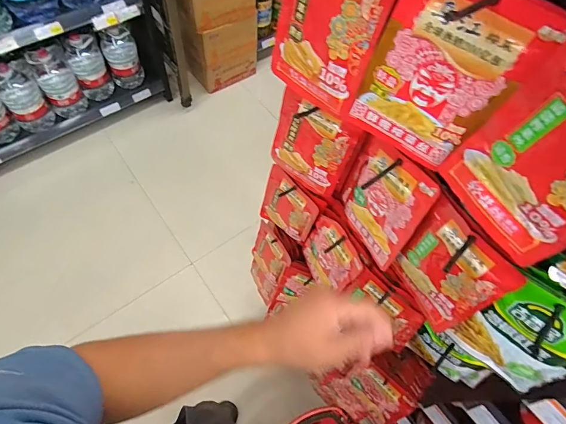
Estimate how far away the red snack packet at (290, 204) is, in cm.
63.4
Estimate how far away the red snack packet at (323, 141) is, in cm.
48.9
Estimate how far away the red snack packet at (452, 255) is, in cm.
41.0
